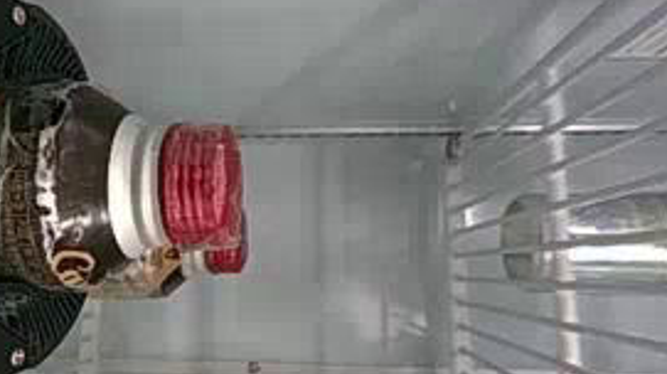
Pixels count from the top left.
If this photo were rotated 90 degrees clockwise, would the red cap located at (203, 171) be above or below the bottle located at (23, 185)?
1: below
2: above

1: below

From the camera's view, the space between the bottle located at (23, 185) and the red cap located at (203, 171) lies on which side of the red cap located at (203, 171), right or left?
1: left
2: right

1: left

